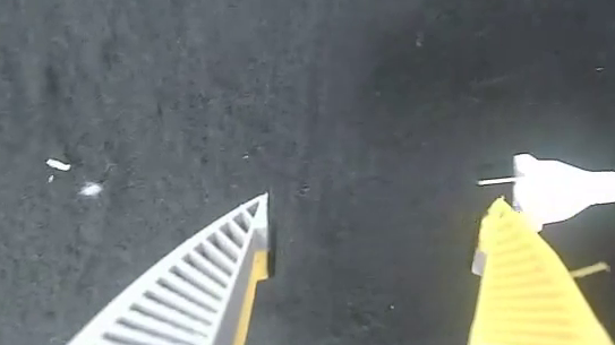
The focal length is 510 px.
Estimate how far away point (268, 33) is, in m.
0.15
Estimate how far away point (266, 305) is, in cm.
17.6
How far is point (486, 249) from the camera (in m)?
0.11
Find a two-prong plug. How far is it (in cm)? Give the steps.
Pixel: (566, 188)
Endpoints: (556, 222), (565, 163)
Size in pixels = √((565 − 556)² + (222 − 163)²) = 60 px
Actual size ≈ 2.0 cm
Distance from the camera = focal length × actual size ÷ size in pixels = 510 × 2.0 ÷ 60 = 17.0 cm
